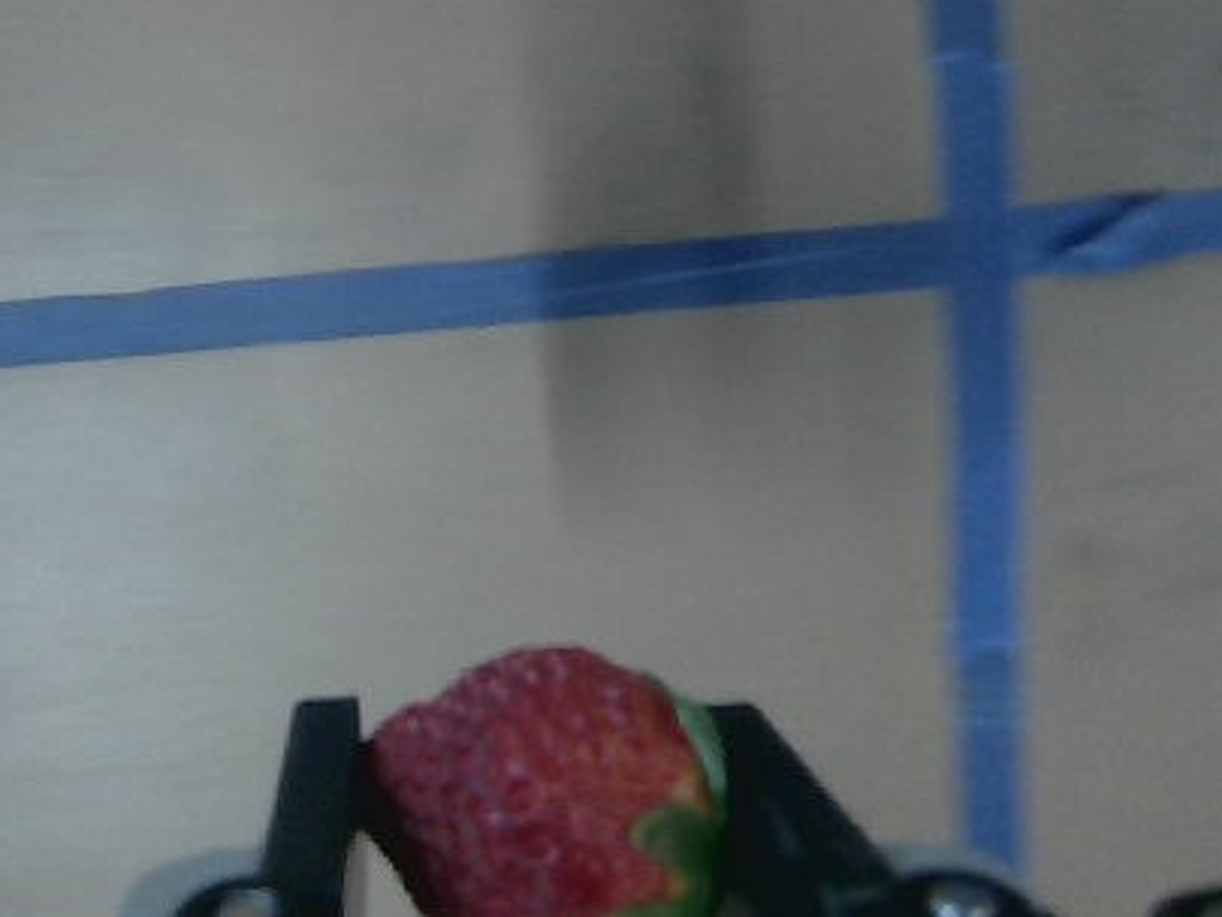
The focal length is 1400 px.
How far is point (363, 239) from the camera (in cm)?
19.7
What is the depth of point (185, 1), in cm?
18.9
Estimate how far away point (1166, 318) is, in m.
0.193
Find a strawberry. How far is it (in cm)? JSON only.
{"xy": [547, 818], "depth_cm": 12.5}
